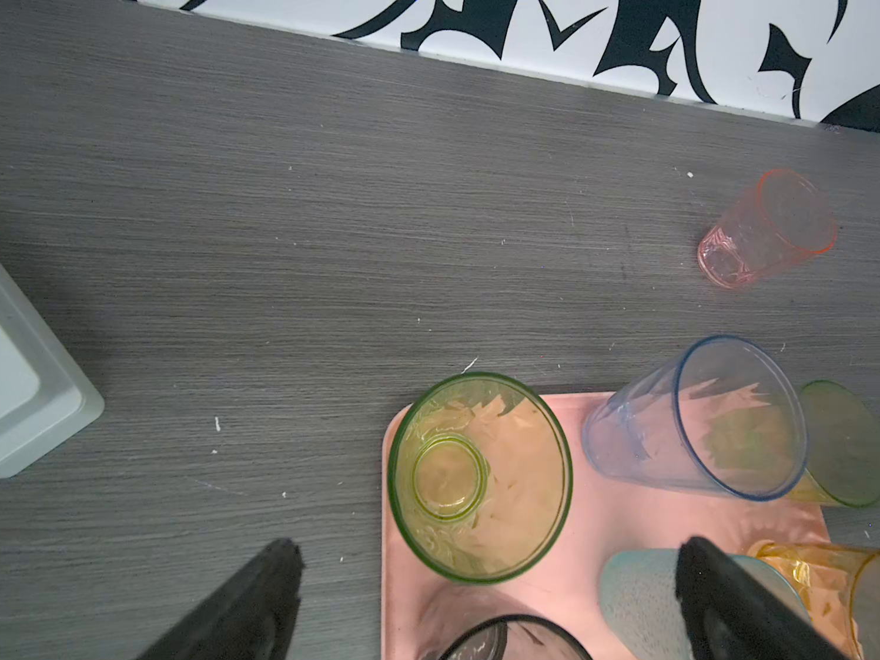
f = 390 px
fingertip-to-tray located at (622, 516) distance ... 27.0 centimetres
